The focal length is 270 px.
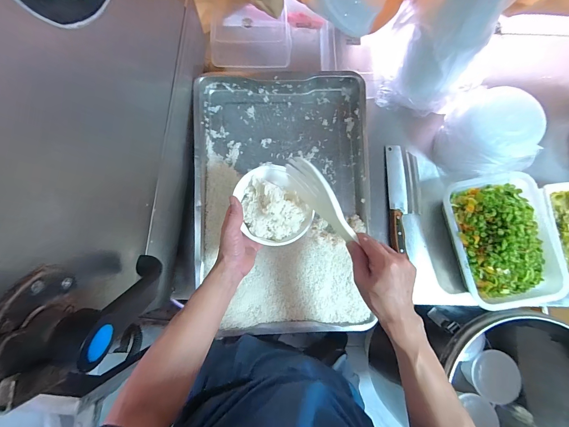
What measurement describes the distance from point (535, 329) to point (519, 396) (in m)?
0.266

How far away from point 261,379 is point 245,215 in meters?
0.265

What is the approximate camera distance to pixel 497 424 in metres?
0.795

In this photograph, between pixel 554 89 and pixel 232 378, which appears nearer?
pixel 232 378

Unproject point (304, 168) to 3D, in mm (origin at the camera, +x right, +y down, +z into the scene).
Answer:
(31, -71, 434)

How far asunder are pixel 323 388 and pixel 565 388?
102.2 centimetres

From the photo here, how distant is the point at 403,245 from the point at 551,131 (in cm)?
59.9

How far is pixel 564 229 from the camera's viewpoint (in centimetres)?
66.0

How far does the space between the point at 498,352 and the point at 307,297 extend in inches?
28.52

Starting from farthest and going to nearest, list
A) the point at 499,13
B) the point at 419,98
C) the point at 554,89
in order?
the point at 554,89, the point at 419,98, the point at 499,13

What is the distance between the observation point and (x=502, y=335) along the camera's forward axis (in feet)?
2.878

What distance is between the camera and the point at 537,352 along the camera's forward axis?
972 mm

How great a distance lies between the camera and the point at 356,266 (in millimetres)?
401

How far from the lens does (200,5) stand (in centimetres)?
67.5

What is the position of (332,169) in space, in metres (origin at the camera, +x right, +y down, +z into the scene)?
(0.118, -0.108, 0.664)

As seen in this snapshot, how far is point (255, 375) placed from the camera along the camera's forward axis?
430 millimetres

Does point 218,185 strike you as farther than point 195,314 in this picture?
Yes

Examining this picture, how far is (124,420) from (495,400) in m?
1.057

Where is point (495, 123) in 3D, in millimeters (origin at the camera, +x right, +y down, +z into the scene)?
(432, -183, 558)

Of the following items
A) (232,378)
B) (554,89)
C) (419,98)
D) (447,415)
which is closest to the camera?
(447,415)

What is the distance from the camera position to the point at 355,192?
64.8 centimetres

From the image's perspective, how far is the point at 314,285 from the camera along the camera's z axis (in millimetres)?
594

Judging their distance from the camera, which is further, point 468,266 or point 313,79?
point 313,79
